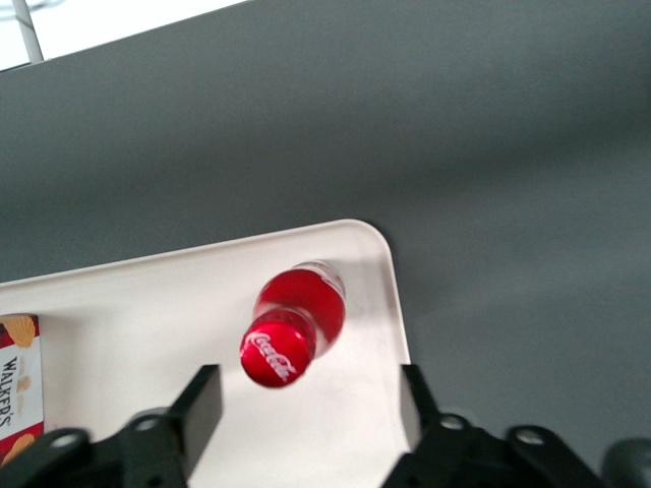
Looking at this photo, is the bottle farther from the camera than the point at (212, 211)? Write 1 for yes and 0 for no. 0
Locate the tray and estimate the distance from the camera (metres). (154, 306), 0.331 meters
